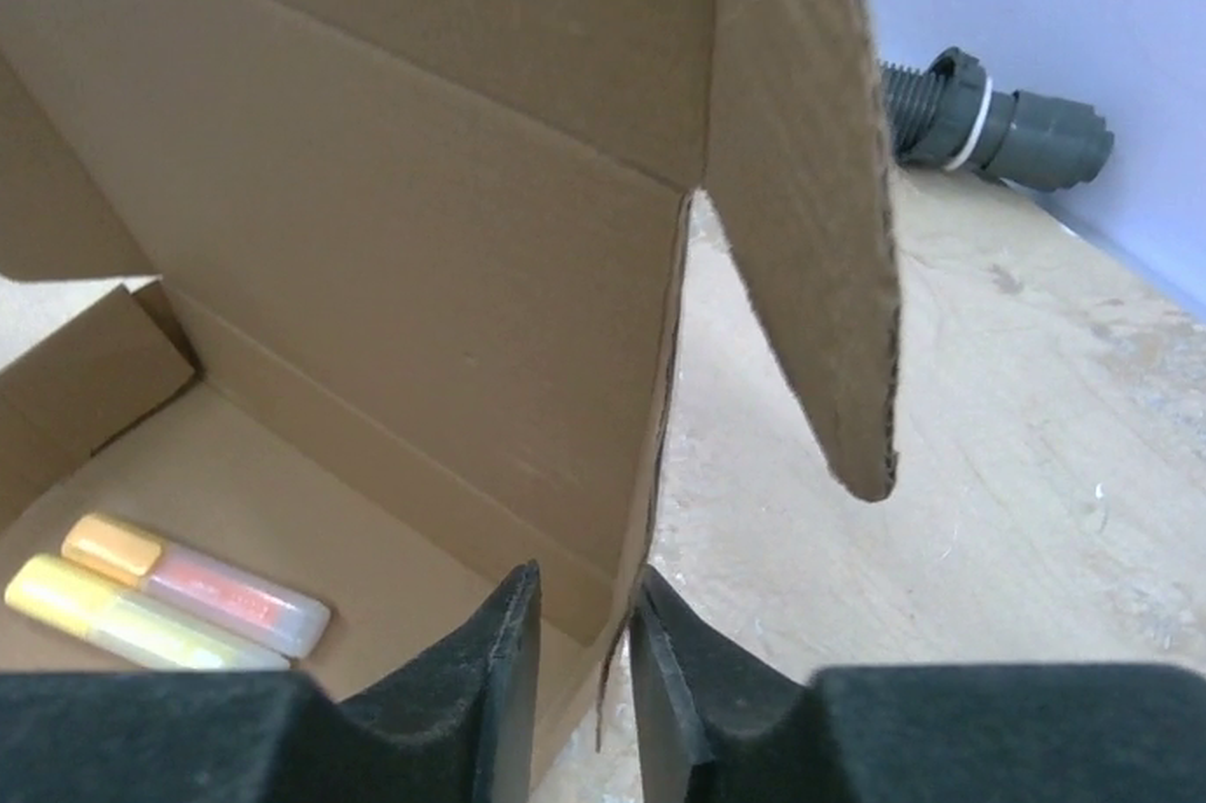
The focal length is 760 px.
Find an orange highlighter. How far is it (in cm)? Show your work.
Location: (250, 606)
Opposite edges: (68, 532), (320, 635)
Size in the image = √((320 − 68)² + (635 − 532)²) = 272 px
Actual size ≈ 11.5 cm
Depth = focal length × actual size ÷ size in the image = 760 × 11.5 ÷ 272 = 32.1 cm
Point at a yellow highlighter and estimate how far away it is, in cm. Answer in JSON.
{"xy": [60, 594], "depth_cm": 29.7}
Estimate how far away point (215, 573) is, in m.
0.309
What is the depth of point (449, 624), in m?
0.315
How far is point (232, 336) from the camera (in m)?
0.307
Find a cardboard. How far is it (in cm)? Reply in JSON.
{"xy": [393, 170], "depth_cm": 16.3}
